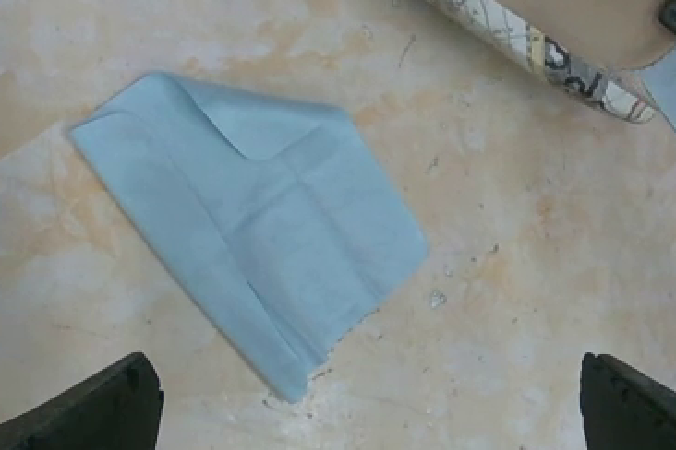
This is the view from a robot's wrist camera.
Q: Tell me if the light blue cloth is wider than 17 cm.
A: no
